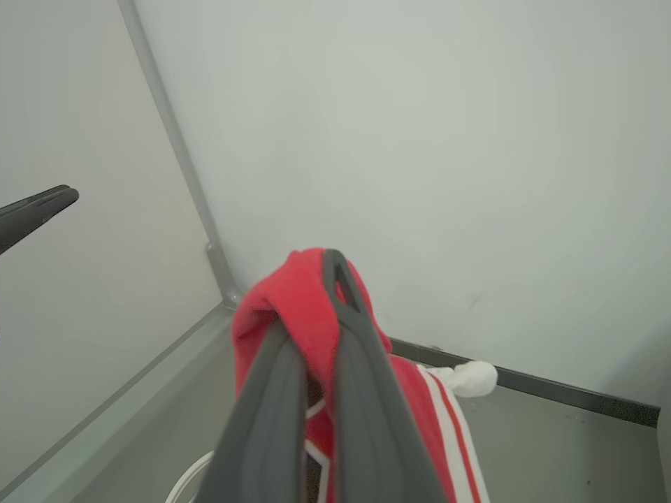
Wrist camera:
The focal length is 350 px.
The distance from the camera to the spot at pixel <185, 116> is 24.8in.
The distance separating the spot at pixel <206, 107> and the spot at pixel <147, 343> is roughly 19.1in.
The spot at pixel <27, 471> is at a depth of 20.9in.
